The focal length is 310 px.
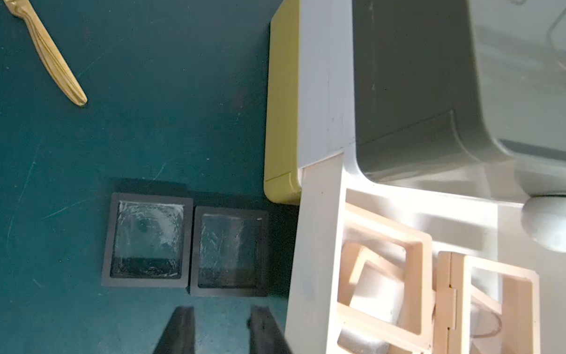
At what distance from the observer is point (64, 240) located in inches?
9.19

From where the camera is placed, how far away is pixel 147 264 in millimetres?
254

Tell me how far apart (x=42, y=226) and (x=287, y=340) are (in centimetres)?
20.4

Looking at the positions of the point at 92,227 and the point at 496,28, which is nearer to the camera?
the point at 496,28

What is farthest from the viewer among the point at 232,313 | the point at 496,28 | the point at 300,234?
the point at 232,313

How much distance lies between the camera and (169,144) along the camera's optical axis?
27.8cm

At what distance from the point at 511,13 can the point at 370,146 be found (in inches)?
2.95

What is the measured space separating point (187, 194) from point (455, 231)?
0.743ft

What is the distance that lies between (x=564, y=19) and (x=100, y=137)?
0.990 feet

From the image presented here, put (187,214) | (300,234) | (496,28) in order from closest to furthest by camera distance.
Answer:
(496,28)
(300,234)
(187,214)

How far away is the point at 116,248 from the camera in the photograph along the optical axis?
0.800 feet

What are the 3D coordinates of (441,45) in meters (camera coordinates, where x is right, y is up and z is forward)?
(0.065, 0.053, 0.145)

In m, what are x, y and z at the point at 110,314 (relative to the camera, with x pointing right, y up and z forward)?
(-0.140, -0.105, 0.241)

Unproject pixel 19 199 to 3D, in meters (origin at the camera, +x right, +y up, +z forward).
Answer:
(-0.213, -0.018, 0.223)

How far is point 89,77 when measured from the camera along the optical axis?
0.841 feet

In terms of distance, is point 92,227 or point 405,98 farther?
point 92,227

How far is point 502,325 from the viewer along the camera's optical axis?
0.28m

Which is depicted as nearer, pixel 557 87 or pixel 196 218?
pixel 557 87

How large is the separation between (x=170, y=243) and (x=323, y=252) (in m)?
0.14

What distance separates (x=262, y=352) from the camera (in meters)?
0.08

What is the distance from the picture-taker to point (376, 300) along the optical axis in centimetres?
24.7

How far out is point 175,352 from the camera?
0.244ft

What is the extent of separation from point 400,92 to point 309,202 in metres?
0.09
